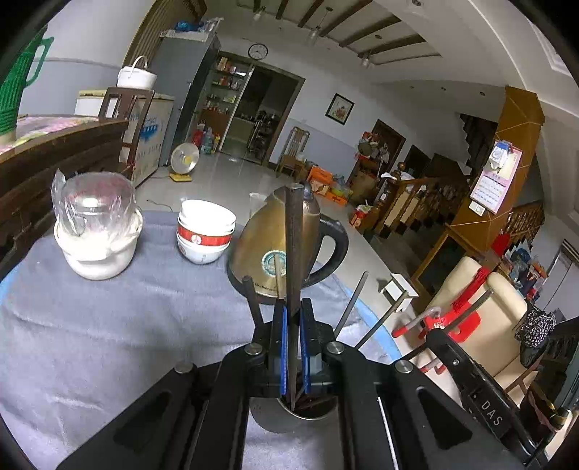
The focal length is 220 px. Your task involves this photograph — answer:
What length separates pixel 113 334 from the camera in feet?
0.765

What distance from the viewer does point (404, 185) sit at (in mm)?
2711

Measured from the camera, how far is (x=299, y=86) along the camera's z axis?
138.24 inches

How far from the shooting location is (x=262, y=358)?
0.079 m

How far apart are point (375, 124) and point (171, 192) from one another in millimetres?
4426

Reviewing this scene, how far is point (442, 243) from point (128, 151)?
8.916 feet

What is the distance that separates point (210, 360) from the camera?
28.3cm

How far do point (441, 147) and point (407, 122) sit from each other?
4.352 feet

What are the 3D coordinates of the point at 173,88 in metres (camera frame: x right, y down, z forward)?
(-1.321, -1.836, 1.786)

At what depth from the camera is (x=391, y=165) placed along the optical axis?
4.781 m

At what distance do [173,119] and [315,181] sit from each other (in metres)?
2.839

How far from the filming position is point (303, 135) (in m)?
4.073

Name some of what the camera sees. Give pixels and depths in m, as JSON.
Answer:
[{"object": "dark chopstick", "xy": [294, 235], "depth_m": 0.090}, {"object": "brass kettle", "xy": [261, 253], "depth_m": 0.387}, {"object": "grey cloth", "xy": [109, 325], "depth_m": 0.238}, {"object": "metal holder cup", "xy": [290, 421], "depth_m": 0.191}]

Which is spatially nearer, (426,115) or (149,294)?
(149,294)

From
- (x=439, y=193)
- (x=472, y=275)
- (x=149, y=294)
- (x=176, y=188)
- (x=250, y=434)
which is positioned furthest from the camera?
(x=439, y=193)

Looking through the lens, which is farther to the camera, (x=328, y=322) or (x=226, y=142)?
(x=226, y=142)

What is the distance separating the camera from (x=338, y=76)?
135.25 inches

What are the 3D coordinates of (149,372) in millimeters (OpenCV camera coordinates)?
(-188, 167, 222)
